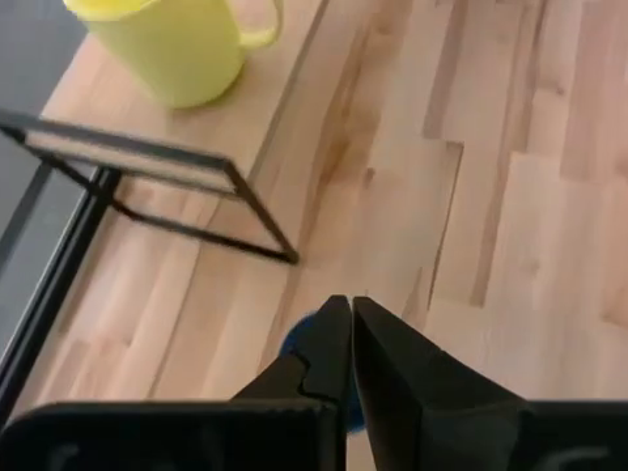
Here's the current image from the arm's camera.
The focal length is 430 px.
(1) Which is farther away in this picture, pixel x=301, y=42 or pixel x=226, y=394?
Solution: Pixel x=226, y=394
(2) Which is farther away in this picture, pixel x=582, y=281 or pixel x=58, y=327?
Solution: Pixel x=58, y=327
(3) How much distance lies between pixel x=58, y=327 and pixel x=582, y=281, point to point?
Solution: 49.8 cm
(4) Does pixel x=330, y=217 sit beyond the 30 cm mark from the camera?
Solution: Yes
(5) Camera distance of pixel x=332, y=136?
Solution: 44.8 cm
